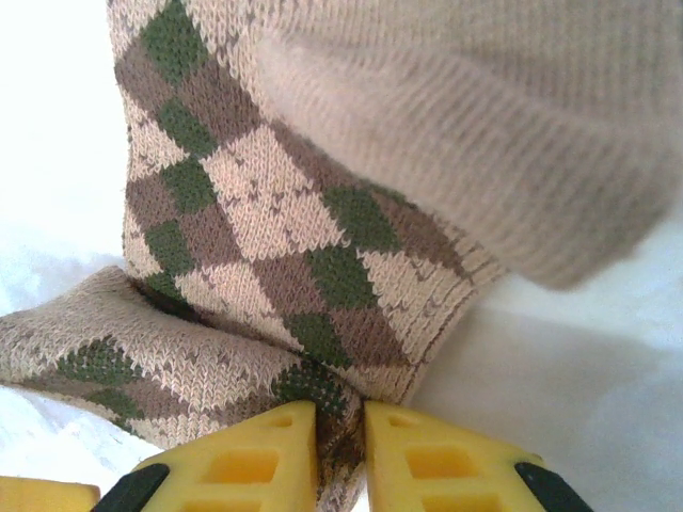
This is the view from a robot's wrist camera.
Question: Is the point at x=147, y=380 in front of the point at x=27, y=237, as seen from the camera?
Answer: yep

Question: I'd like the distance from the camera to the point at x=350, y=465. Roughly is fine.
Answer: From the lens, the point at x=350, y=465 is about 9 centimetres away.

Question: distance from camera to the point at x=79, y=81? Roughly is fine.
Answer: From the look of it, the point at x=79, y=81 is 11 centimetres from the camera.

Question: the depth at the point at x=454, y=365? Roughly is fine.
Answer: The camera is separated from the point at x=454, y=365 by 8 centimetres.

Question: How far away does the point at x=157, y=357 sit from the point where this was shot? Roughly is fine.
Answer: In camera coordinates, the point at x=157, y=357 has a depth of 8 centimetres.

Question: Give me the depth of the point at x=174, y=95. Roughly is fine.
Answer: In camera coordinates, the point at x=174, y=95 has a depth of 8 centimetres.

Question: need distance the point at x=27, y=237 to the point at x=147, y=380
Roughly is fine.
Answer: The vector from the point at x=27, y=237 to the point at x=147, y=380 has a length of 10 centimetres.

